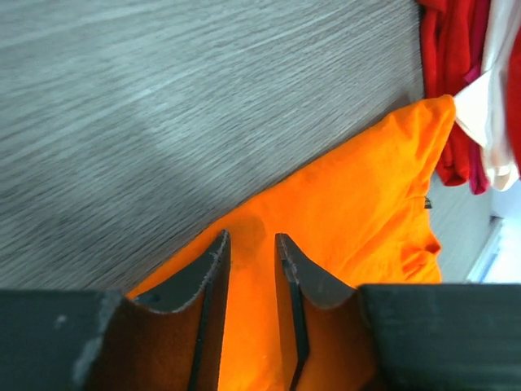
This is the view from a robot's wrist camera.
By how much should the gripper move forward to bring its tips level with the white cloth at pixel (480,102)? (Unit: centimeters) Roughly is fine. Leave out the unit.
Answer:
13
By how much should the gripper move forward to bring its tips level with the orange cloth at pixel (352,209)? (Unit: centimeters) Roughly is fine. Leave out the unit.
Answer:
4
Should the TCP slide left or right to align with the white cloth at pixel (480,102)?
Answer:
right
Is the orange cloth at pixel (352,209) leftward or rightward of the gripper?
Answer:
right
